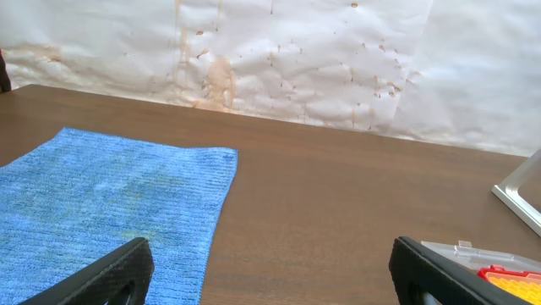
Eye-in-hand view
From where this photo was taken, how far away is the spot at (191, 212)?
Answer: It's roughly 33.1 centimeters from the lens.
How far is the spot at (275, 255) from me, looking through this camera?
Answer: It's about 29.6 centimeters away.
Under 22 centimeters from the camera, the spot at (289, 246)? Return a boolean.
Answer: false
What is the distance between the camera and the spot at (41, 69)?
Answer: The camera is 57.8 centimeters from the spot at (41, 69).
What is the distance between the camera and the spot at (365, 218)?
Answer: Its depth is about 36.7 centimeters.
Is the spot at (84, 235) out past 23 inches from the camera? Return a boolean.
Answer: false
